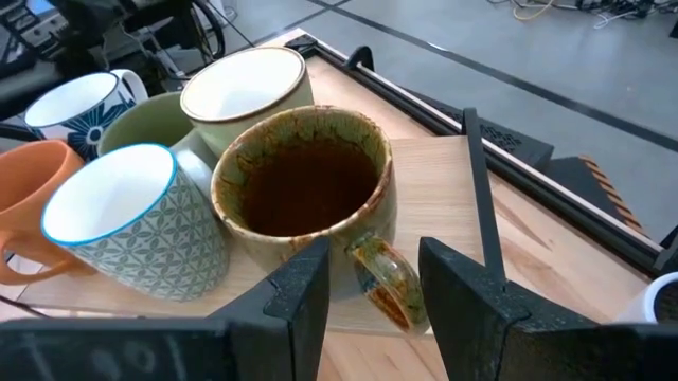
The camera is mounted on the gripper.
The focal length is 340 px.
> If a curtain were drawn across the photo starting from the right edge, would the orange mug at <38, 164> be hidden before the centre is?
no
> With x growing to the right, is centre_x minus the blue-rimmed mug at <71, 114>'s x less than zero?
no
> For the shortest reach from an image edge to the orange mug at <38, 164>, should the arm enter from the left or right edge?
left
